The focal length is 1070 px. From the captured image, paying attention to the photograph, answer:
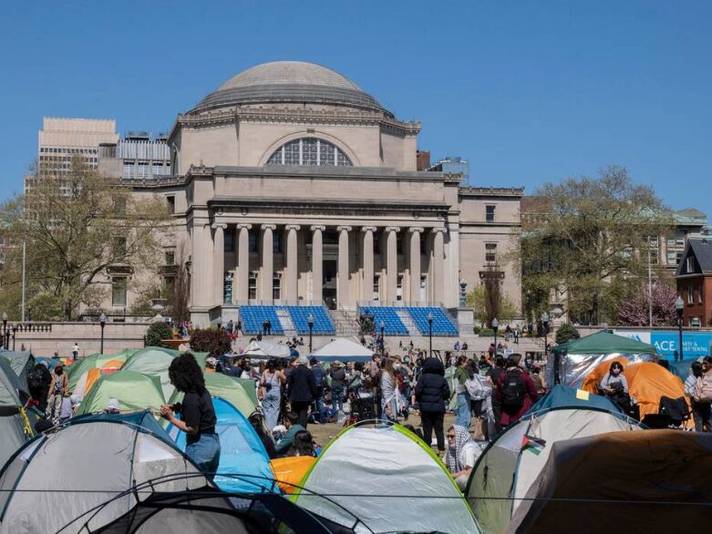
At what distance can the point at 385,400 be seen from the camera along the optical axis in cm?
2310

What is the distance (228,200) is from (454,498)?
6600 cm

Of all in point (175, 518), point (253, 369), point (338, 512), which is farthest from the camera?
point (253, 369)

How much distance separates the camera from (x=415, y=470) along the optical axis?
11.6m

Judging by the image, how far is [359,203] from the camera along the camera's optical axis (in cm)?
7784

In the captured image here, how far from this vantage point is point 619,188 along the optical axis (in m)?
70.9

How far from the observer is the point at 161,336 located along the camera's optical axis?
55.2 meters

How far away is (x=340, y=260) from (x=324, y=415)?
4858cm

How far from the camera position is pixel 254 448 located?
1475 cm

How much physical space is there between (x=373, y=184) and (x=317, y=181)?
4.14m

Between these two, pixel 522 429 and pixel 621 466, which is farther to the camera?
pixel 522 429

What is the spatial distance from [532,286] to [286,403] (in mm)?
49880

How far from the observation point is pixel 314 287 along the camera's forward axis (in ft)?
255

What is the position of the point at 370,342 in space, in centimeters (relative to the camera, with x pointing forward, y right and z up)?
(6353, 86, -446)

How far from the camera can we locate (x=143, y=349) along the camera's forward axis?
26937 millimetres

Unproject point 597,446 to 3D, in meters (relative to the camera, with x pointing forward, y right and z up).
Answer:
(9.15, 2.05, -1.52)

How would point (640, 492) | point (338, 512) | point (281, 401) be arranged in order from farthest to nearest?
point (281, 401) → point (338, 512) → point (640, 492)

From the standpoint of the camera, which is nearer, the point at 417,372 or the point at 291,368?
the point at 291,368

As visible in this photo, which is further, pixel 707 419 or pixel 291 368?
pixel 291 368

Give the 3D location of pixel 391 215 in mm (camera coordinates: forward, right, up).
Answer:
(78825, 2610, 3787)

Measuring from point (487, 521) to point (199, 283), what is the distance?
67384 mm

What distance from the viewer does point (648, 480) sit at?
8922 mm

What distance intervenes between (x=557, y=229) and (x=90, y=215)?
2984 centimetres
